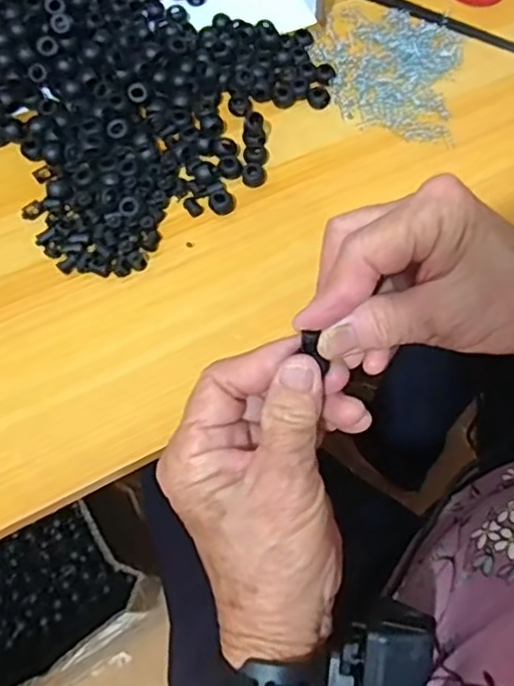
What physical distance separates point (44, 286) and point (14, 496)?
5.19 inches

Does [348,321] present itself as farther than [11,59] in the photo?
No

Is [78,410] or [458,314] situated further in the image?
[78,410]

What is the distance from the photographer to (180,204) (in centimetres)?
45.4

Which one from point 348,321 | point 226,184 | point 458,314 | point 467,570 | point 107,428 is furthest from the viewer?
point 226,184

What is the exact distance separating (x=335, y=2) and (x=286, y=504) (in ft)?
1.508

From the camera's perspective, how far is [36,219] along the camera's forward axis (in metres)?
0.463

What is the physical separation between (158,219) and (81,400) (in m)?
0.131

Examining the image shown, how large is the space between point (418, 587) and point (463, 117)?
338mm

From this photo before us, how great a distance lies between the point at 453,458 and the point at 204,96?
1.678ft

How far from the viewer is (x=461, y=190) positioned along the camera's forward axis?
0.837 ft

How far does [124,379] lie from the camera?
1.378 feet

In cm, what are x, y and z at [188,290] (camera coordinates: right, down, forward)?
(-4.4, -3.8, 43.3)

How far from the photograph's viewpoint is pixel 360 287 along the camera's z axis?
272 millimetres

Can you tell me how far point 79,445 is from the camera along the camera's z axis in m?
0.413

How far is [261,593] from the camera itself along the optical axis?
272 millimetres

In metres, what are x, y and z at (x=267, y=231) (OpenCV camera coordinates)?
(0.009, -0.081, 0.442)

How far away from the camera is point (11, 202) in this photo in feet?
1.547

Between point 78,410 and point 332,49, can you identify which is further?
point 332,49

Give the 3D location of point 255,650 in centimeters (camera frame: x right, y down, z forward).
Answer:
(0.2, 12.0, 27.2)

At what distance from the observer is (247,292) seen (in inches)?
16.75

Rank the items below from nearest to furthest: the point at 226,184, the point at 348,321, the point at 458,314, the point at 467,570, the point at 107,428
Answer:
the point at 458,314 → the point at 348,321 → the point at 467,570 → the point at 107,428 → the point at 226,184

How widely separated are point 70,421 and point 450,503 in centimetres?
24.8
